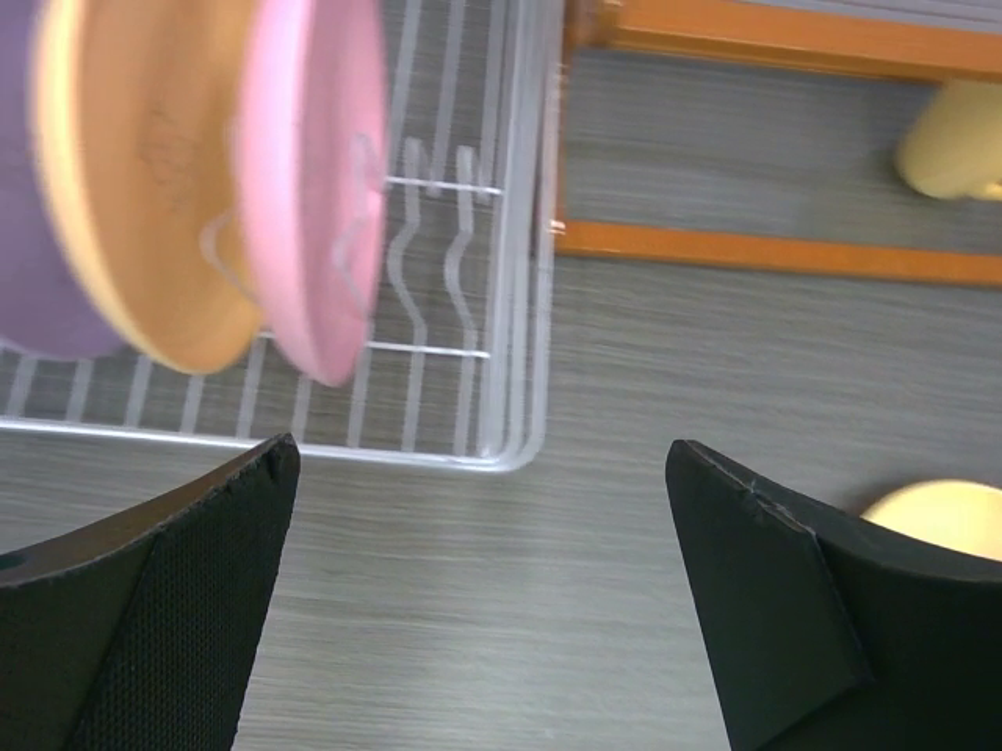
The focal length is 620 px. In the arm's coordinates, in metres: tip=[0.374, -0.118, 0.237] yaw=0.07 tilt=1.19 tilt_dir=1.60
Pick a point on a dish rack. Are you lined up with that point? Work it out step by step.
Dish rack: at (446, 391)
Spot straight below the gripper: (445, 526)
Offset right in the picture ~ -0.001 m
Offset up in the picture ~ 0.079 m
Picture right, in the arm's axes = (cos(yaw), sin(yaw)) = (cos(0.07), sin(0.07)) = (0.998, 0.070)
Picture up, in the arm's axes = (-sin(yaw), cos(yaw)) = (-0.070, 0.998)
Move = offset right * picture right + offset up * picture up = -0.001 * (0.998, 0.070) + 0.079 * (-0.070, 0.998) = (-0.007, 0.079) m
New position = tip + move = (0.374, -0.118) + (-0.007, 0.079) = (0.367, -0.039) m
Distance to move = sqrt((-0.007)**2 + 0.079**2) = 0.079 m
Lined up (within 0.02 m)? 0.079 >= 0.02, so no
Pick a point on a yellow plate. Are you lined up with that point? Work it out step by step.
Yellow plate: at (955, 515)
Spot straight below the gripper: (445, 526)
Offset right in the picture ~ 0.310 m
Offset up in the picture ~ 0.006 m
Picture right, in the arm's axes = (cos(yaw), sin(yaw)) = (cos(0.07), sin(0.07)) = (0.998, 0.070)
Picture up, in the arm's axes = (-sin(yaw), cos(yaw)) = (-0.070, 0.998)
Move = offset right * picture right + offset up * picture up = 0.310 * (0.998, 0.070) + 0.006 * (-0.070, 0.998) = (0.309, 0.028) m
New position = tip + move = (0.374, -0.118) + (0.309, 0.028) = (0.683, -0.090) m
Distance to move = sqrt(0.309**2 + 0.028**2) = 0.310 m
Lined up (within 0.02 m)? 0.310 >= 0.02, so no
